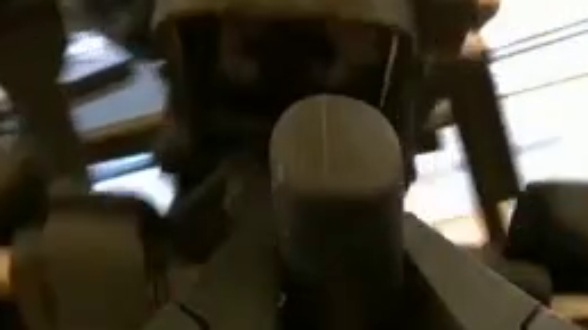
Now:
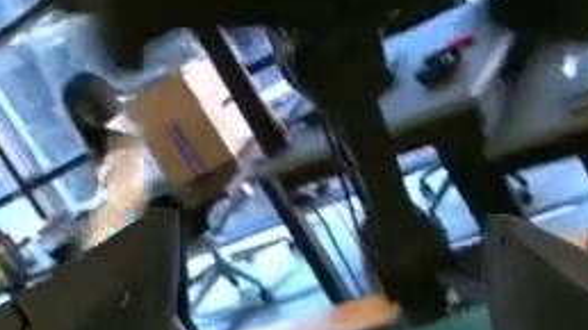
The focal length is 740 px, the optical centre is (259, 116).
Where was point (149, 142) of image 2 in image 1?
out of view
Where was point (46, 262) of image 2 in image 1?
out of view
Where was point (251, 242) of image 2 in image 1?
out of view
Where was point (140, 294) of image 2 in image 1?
on the gripper
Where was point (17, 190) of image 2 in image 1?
out of view
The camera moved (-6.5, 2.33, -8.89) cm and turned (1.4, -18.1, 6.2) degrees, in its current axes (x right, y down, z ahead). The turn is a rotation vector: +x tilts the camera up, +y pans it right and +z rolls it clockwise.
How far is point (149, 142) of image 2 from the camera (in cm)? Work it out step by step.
Same point in image 1: out of view, so can't triangulate
Depth by eye ≈ 246.7 cm
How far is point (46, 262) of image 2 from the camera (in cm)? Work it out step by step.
Same point in image 1: out of view, so can't triangulate
Depth by eye ≈ 259.6 cm
